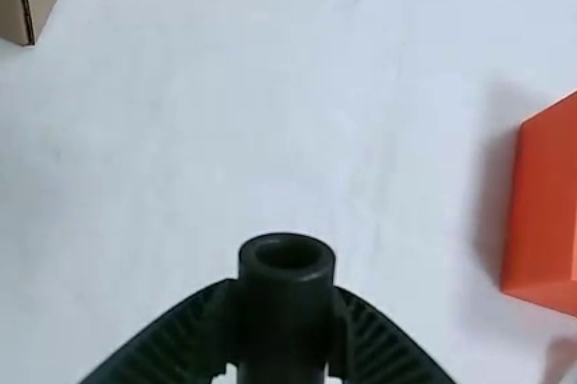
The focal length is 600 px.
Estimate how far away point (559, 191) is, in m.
0.29
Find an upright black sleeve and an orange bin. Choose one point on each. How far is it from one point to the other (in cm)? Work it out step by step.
Upright black sleeve: pixel (285, 336), depth ~ 12.2 cm
Orange bin: pixel (557, 216), depth ~ 28.3 cm
Gap across the image ~ 12.5 cm
Depth gap = 28.3 - 12.2 = 16.1 cm
Distance = sqrt(gap across the image**2 + depth gap**2) = sqrt(12.5**2 + 16.1**2) = 20.4 cm
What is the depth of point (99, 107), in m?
0.27
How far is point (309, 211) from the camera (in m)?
0.29
